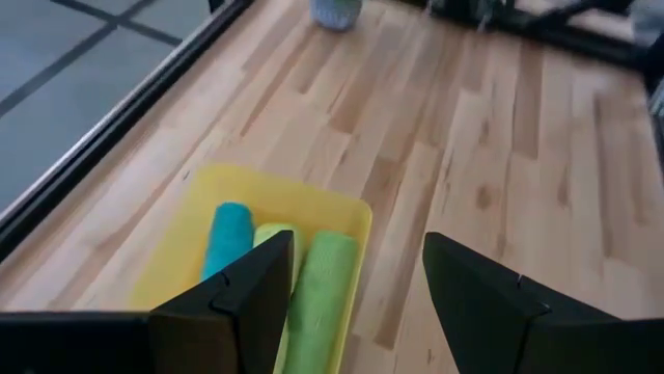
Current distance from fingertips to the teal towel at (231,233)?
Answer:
~0.255 m
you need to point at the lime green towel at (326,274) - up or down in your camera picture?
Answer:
down
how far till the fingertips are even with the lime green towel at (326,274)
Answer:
~0.176 m
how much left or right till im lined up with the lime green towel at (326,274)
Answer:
left 0.019 m
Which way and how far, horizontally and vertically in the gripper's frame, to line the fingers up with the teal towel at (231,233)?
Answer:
left 0.114 m, then down 0.100 m
